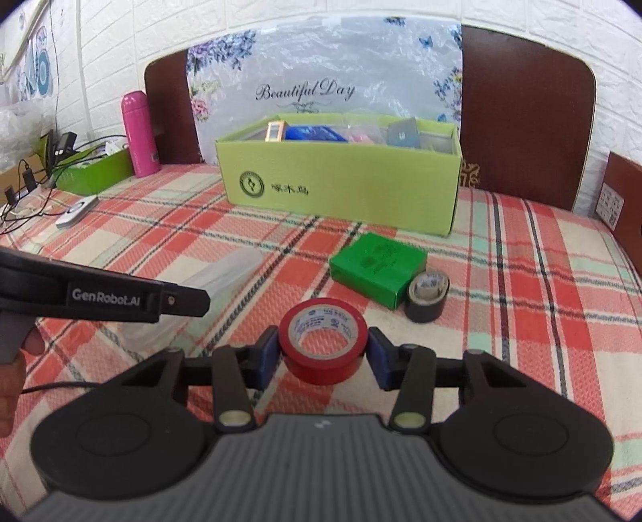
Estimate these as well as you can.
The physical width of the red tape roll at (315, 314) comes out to 0.04m.
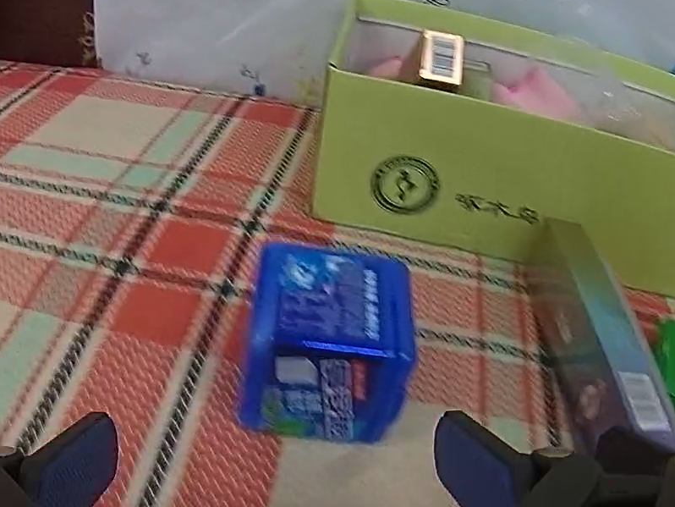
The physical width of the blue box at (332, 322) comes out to 0.06m.
